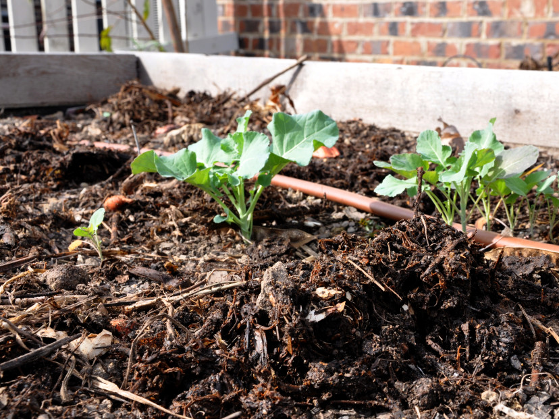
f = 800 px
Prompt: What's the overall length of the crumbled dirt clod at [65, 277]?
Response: ~0.038 m

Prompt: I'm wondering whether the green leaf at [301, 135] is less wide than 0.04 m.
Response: no

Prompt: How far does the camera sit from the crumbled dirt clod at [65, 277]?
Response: ~0.693 m

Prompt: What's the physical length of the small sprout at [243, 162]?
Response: ~0.197 m

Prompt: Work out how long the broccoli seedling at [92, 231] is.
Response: ~0.045 m

